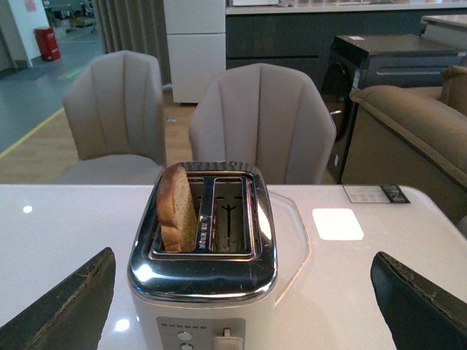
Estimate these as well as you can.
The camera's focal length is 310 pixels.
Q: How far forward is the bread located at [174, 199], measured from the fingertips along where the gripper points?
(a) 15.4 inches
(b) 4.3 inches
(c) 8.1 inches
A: c
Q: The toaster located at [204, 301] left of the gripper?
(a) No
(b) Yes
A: b
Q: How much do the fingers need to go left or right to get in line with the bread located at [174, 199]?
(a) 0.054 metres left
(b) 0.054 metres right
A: a
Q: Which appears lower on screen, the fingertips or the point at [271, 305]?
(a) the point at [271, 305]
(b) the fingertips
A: a
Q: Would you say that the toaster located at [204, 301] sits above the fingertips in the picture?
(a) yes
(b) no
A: b
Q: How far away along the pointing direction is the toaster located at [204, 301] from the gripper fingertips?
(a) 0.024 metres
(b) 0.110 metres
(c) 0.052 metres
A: b
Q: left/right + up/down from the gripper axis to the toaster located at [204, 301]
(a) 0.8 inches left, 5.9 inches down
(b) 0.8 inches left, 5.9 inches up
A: a
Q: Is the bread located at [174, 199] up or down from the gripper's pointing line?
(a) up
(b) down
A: b
